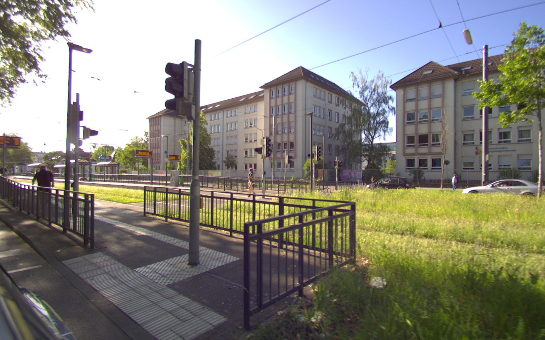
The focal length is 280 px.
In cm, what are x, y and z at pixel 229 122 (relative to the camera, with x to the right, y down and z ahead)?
(-938, -1084, 6821)

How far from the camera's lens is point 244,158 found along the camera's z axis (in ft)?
211

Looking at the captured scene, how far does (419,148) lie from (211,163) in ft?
134

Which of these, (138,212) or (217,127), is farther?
(217,127)

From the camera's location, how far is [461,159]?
37.2 metres

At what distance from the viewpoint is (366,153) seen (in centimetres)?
4571

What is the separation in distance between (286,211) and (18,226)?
24.3 feet

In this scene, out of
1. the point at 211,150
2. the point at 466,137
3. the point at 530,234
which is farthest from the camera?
the point at 211,150

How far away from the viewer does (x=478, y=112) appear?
36.1m

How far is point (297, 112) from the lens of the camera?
157 feet

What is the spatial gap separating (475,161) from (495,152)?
2.24 m

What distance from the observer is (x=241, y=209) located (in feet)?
34.3

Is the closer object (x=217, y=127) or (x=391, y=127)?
(x=391, y=127)

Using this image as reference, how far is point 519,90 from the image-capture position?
12741 millimetres

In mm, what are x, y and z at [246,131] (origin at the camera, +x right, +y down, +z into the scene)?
(-4956, -8231, 64258)

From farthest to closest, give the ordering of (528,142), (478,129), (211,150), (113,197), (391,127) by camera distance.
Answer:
(211,150)
(391,127)
(478,129)
(528,142)
(113,197)

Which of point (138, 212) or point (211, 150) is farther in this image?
point (211, 150)

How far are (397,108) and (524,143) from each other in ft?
49.1

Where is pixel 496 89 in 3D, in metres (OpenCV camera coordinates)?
(10.53, -3.56, 13.07)

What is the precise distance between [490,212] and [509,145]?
3300 cm

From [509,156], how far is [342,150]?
2237cm

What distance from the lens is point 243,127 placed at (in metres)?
65.0

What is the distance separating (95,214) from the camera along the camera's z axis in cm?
926
